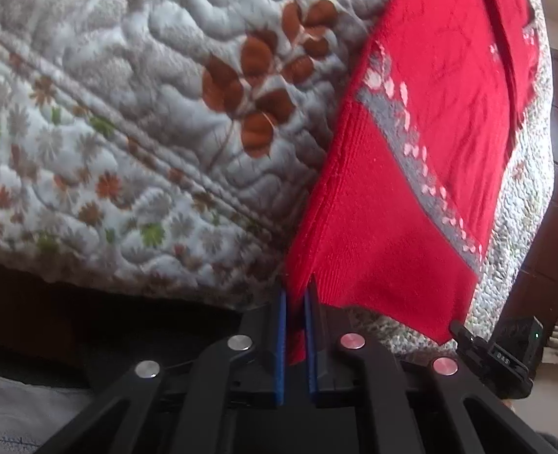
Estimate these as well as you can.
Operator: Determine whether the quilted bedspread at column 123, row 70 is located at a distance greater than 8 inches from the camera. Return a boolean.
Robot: False
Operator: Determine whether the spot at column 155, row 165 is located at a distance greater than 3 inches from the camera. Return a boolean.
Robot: True
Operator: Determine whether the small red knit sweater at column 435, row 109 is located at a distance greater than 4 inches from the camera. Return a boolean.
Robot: True
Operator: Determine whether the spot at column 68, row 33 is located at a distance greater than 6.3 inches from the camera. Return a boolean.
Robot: False
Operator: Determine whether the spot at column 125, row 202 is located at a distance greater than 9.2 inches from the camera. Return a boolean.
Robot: False
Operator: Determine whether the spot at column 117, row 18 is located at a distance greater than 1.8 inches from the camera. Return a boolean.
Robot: True
